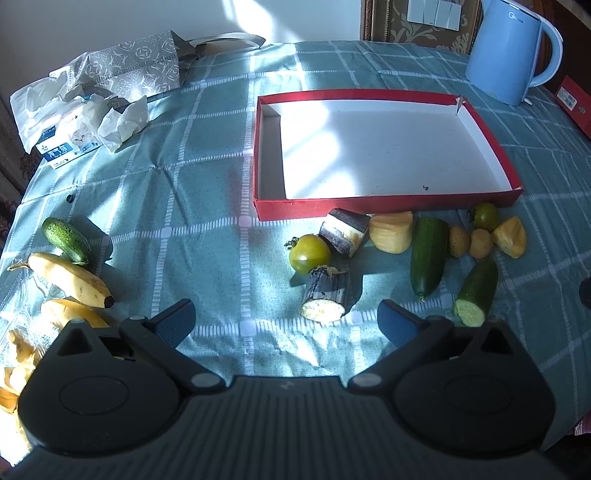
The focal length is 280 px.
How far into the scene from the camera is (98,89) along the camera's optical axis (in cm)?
38.3

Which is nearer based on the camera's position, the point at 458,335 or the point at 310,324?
the point at 458,335

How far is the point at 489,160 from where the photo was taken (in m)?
0.29

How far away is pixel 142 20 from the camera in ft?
1.67

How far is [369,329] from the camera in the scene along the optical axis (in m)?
0.21

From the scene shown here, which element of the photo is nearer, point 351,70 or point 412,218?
point 412,218

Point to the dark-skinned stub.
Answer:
[327,293]

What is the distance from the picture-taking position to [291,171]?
0.30m

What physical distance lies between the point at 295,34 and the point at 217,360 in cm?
79.5

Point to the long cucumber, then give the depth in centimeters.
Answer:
(427, 254), 21.6 centimeters

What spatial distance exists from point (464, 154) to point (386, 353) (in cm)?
28.1

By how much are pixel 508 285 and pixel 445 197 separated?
0.386 ft

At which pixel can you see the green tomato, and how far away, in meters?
[309,253], 0.222 meters

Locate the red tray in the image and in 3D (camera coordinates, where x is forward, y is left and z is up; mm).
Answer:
[317, 214], at (259, -29, 19)

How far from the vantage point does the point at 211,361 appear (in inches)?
8.10

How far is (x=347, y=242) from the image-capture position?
0.750ft

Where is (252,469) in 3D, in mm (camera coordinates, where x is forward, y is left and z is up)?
(35, 6, -41)

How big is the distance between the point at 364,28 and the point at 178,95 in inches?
19.32

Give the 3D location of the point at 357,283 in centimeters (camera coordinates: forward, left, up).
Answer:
(23.4, -6.2, -4.3)

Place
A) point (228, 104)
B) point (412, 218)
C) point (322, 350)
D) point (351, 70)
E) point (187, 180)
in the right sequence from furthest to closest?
point (351, 70) > point (228, 104) > point (187, 180) > point (412, 218) > point (322, 350)

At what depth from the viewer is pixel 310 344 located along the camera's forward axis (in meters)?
0.21
